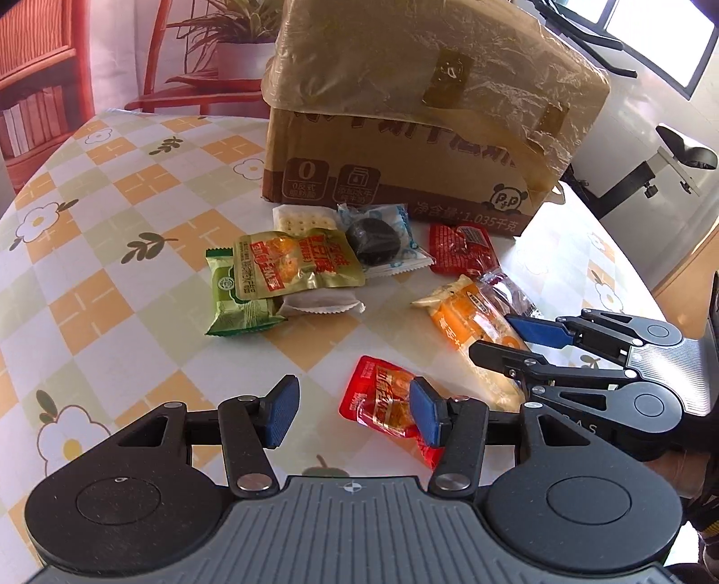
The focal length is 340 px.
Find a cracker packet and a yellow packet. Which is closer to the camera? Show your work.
Cracker packet: at (236, 317), depth ≈ 19.6 cm
Yellow packet: at (273, 262), depth ≈ 21.8 cm
Depths: 19.6 < 21.8
Closer to the camera: cracker packet
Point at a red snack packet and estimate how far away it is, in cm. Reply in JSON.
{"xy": [463, 248], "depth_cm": 29.3}
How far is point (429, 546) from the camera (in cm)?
4.3
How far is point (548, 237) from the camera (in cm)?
38.9
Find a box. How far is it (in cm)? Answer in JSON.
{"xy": [328, 161], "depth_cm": 25.5}
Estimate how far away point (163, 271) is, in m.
0.22
